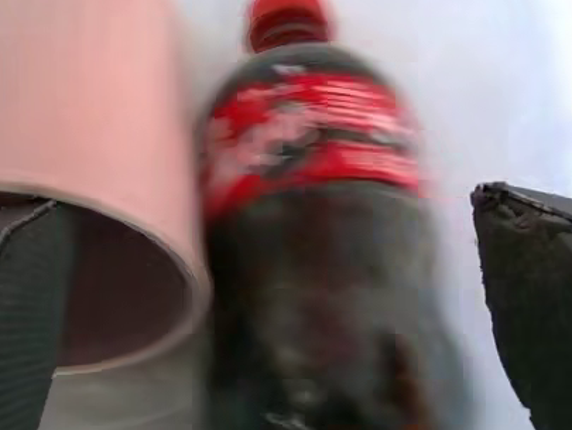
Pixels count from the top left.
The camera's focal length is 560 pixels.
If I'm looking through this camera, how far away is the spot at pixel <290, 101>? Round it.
14 cm

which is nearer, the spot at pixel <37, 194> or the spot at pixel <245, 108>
the spot at pixel <37, 194>

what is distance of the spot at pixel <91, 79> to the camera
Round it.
11 cm

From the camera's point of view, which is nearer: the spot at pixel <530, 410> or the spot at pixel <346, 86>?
the spot at pixel <530, 410>

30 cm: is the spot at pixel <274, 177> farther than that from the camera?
no

